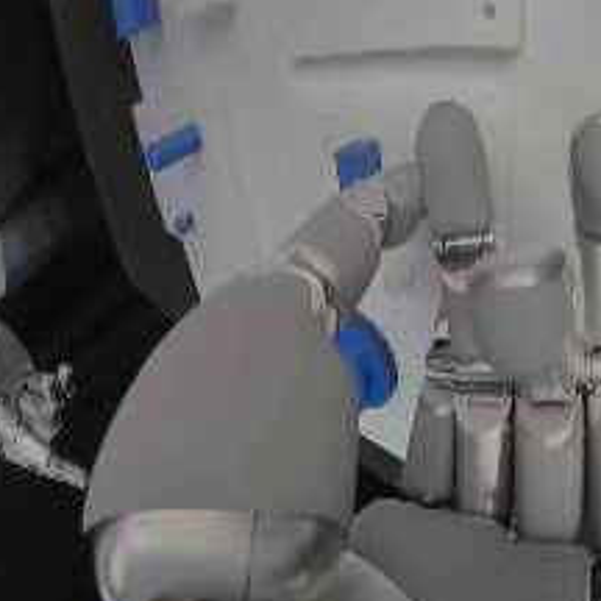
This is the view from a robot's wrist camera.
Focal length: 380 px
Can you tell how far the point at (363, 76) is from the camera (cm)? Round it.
15 cm.
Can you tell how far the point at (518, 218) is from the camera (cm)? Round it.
13 cm.
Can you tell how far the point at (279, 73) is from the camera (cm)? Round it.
19 cm.
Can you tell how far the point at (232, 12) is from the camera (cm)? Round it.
20 cm.
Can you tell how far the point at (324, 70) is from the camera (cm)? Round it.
17 cm.
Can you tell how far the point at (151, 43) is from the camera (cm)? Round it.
28 cm.
